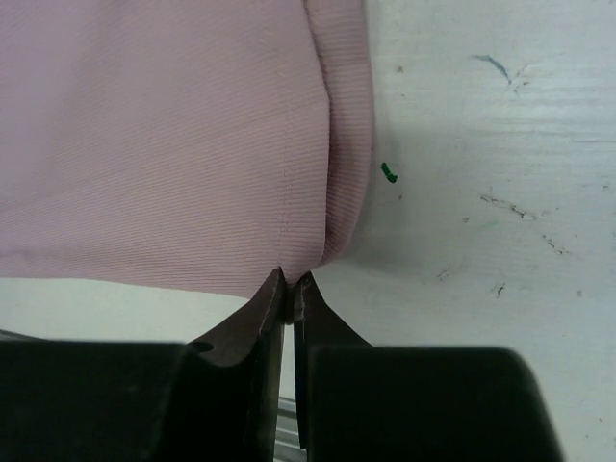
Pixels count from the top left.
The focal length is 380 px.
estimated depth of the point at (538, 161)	12cm.
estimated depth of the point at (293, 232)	15cm.
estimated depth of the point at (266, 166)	14cm.
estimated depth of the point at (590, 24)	9cm.
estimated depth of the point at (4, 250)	24cm.
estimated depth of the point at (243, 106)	14cm.
